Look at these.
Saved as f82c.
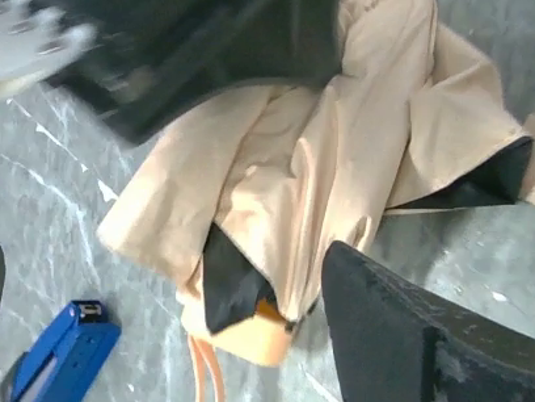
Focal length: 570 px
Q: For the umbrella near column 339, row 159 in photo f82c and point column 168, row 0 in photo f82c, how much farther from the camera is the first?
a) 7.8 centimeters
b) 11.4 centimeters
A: a
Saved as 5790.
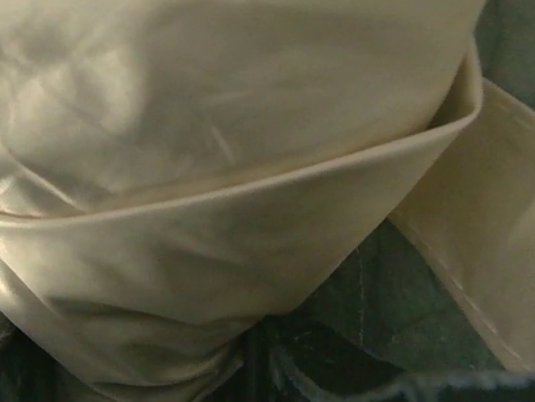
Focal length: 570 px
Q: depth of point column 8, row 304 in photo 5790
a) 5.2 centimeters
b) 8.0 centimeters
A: b
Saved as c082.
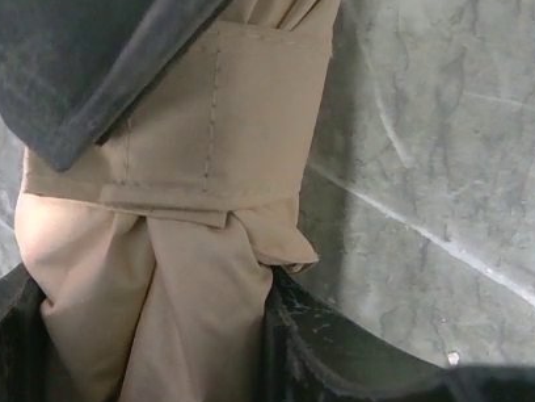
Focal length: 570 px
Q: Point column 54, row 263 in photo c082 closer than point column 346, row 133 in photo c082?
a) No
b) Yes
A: b
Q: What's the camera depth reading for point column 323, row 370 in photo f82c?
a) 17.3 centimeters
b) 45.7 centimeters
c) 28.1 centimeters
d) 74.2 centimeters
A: c
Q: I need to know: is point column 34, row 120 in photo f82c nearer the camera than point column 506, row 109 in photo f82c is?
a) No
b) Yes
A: a
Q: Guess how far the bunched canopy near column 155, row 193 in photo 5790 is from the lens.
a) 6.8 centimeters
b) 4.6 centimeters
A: a
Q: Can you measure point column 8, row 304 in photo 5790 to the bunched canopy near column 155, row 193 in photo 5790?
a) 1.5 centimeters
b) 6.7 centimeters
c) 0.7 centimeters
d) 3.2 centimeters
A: d
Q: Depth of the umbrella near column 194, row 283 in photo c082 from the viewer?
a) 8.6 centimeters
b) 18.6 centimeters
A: a
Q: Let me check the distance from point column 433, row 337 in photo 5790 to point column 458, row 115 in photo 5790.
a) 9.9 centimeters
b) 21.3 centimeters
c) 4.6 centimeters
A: c
